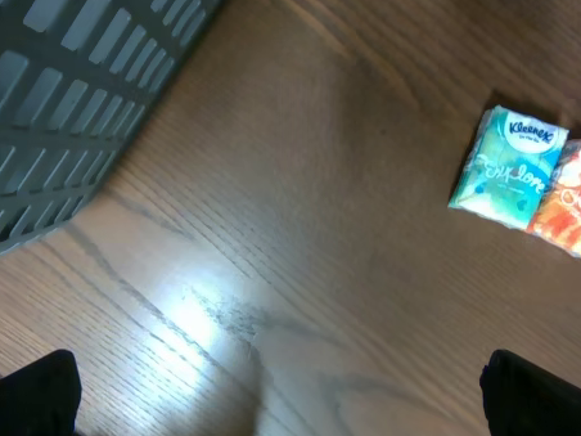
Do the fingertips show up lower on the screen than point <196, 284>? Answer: Yes.
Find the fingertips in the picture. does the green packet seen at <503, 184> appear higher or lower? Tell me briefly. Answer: The green packet seen at <503, 184> is higher in the picture.
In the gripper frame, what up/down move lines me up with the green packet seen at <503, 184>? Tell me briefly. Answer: It's 2.6 centimetres down in the gripper's frame.
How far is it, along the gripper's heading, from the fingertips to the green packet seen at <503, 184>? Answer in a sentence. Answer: Counting only the direction the gripper points, the green packet seen at <503, 184> is ahead of the jaw tips by 19.8 centimetres.
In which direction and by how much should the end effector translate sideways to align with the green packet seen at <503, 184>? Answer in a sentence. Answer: Compared with the fingertips, the green packet seen at <503, 184> sits off to the side by 15.5 centimetres to the right.
